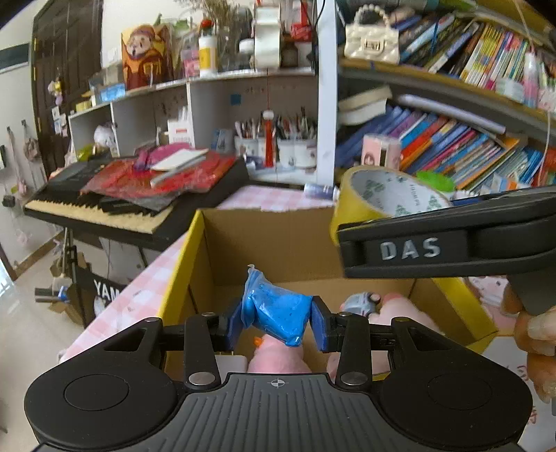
Prompt: Estimate how far from the lens the spot at pixel [87, 148] is. No need to be exact. Reply in plain English.
Response: The depth is 941 mm.

Prompt: How far back from the lens is the spot at pixel [209, 47]? No need to be exact. Reply in plain English.
Response: I'd say 575 mm.

Prompt: How far does the camera sit from the spot at pixel [403, 291]? No need to be exact. Reply in plain English.
Response: About 275 mm from the camera.

